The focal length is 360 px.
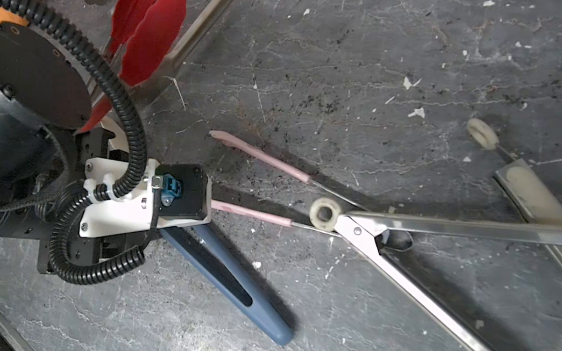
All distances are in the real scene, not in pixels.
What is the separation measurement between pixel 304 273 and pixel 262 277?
0.04 metres

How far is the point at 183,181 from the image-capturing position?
22.3 centimetres

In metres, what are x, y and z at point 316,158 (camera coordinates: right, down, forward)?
(0.026, -0.013, 0.310)

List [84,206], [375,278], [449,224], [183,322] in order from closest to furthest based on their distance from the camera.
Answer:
[84,206] → [449,224] → [375,278] → [183,322]

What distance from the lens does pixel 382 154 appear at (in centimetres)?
29.6

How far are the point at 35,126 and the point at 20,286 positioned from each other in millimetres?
328

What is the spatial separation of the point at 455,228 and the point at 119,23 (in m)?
0.37

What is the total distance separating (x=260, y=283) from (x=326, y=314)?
0.187 feet

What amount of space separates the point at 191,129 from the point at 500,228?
25.6 cm

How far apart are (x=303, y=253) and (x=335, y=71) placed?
0.15 metres

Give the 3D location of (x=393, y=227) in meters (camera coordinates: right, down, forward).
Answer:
(0.074, 0.034, 0.263)

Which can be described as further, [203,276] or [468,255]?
[203,276]

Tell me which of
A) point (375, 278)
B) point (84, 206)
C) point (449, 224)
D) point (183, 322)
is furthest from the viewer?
point (183, 322)

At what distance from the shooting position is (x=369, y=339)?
0.27 metres

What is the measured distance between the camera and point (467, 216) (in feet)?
0.89

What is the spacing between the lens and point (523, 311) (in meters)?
0.25

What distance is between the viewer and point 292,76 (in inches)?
13.09

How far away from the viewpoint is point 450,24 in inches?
11.95

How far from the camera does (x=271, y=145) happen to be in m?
0.32

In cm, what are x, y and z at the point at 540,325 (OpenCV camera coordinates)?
(15.5, 8.6, 24.9)

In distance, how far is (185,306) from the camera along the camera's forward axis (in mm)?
314

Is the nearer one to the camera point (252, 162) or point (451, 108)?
point (451, 108)

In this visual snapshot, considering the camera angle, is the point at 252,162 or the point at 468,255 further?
the point at 252,162
